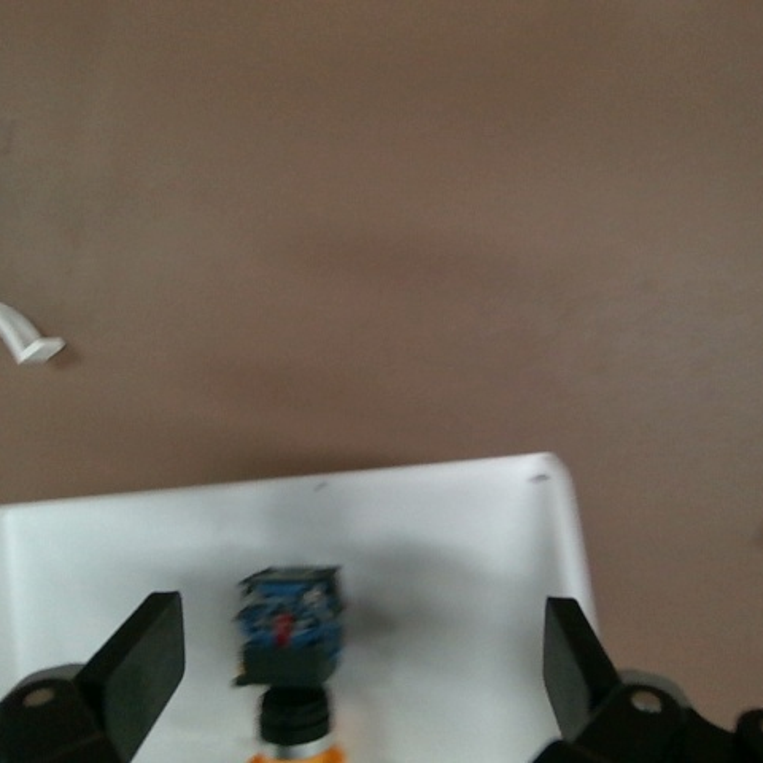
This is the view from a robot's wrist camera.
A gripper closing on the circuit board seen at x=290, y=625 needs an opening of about four centimetres.
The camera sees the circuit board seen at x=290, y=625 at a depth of twenty-five centimetres.
